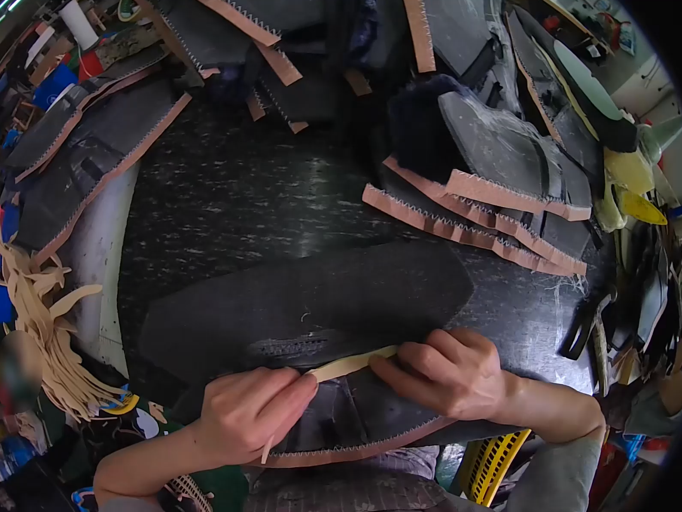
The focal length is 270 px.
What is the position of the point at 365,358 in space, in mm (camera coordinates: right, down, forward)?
(23, 91, 224)

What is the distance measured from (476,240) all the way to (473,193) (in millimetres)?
90

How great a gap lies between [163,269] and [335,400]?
22.1cm

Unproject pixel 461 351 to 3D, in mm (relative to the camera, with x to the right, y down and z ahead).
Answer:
(95, 72, 180)

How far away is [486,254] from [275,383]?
238 mm

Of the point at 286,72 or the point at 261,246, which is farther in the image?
the point at 261,246

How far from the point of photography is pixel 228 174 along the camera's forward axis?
0.246 metres

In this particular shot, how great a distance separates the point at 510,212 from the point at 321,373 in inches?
9.06

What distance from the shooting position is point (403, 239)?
249mm

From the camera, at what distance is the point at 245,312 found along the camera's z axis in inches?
8.74

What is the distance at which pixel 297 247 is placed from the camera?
0.241 metres

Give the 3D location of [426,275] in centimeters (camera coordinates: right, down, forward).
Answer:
(7.8, 1.7, 23.2)

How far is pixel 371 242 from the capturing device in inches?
9.61

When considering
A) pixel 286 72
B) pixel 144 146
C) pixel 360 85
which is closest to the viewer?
pixel 286 72

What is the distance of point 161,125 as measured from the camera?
242mm

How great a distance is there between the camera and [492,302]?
24.8 centimetres

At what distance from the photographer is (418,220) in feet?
0.808

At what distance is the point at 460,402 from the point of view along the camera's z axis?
16.6 cm

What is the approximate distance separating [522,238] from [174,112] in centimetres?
41.5

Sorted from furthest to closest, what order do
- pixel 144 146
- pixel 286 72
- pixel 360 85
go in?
1. pixel 144 146
2. pixel 360 85
3. pixel 286 72

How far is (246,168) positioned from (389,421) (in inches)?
11.28

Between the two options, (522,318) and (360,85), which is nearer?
(360,85)

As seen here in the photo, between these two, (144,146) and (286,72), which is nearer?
(286,72)
